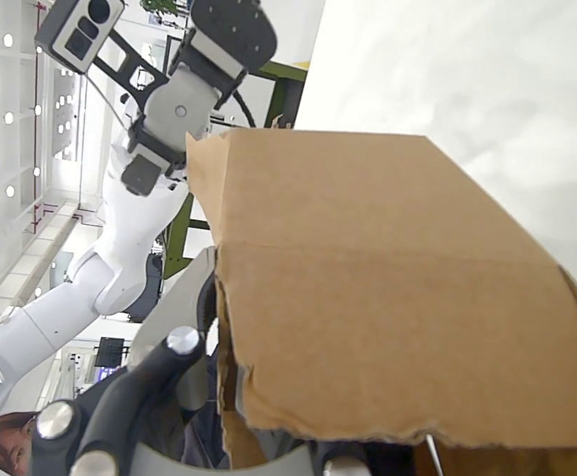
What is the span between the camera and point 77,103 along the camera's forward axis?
595.1 cm

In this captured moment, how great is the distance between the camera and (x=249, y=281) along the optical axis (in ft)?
0.229

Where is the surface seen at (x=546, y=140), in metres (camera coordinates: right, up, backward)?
(0.182, 0.069, -0.251)

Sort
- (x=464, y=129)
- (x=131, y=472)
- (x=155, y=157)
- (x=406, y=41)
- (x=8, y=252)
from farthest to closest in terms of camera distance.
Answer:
1. (x=8, y=252)
2. (x=406, y=41)
3. (x=464, y=129)
4. (x=155, y=157)
5. (x=131, y=472)

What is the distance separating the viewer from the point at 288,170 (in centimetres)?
9.7

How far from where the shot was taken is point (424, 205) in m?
0.092

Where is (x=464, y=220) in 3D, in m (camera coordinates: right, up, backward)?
(0.044, 0.005, -0.090)

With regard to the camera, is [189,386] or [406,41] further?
[406,41]

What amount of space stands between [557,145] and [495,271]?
229 mm

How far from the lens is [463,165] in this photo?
1.033 feet

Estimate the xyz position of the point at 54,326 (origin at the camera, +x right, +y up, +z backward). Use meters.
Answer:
(-0.347, -0.130, -0.443)

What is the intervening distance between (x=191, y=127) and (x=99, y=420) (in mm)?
226

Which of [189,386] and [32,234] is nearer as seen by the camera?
[189,386]

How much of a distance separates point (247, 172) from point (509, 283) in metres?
0.068

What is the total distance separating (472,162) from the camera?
0.307 metres

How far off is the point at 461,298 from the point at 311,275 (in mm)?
32

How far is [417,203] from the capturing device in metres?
0.092

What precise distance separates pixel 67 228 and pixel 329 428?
7.074 m

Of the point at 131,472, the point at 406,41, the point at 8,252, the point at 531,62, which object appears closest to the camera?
the point at 131,472

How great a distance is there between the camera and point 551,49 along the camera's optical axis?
250 millimetres

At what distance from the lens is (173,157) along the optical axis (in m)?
0.243

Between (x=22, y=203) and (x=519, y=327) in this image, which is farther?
(x=22, y=203)

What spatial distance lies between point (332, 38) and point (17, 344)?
0.679 m
